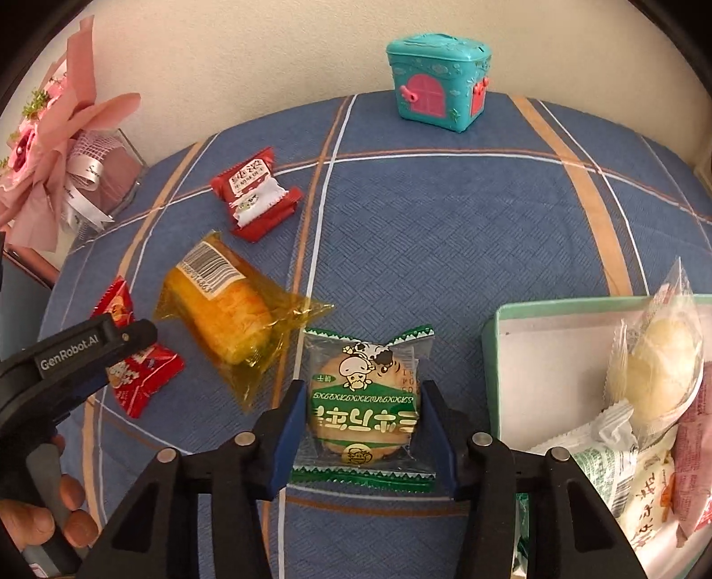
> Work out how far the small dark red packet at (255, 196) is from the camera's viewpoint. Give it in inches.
Roughly 6.9in.
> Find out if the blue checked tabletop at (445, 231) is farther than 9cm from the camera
yes
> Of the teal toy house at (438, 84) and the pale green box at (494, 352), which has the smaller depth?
That would be the pale green box.
